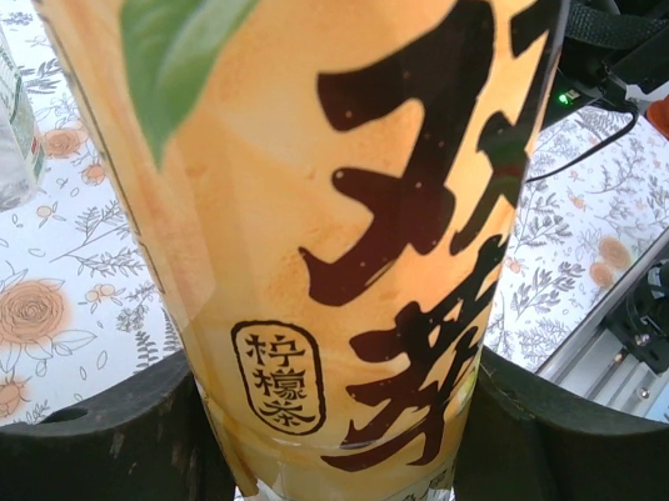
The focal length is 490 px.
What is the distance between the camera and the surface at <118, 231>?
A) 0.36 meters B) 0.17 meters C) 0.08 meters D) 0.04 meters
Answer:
A
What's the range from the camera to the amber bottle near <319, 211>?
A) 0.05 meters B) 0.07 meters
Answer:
A
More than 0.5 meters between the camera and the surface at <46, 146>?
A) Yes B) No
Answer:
B
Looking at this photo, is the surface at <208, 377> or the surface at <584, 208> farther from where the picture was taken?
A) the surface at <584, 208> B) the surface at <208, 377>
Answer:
A
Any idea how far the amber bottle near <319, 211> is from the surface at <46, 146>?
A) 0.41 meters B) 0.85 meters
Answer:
A
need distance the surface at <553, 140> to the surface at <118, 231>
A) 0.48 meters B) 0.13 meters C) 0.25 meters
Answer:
A
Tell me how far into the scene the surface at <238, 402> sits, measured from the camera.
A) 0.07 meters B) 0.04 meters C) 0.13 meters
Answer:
A
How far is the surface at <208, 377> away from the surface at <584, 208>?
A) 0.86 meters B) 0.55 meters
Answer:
B
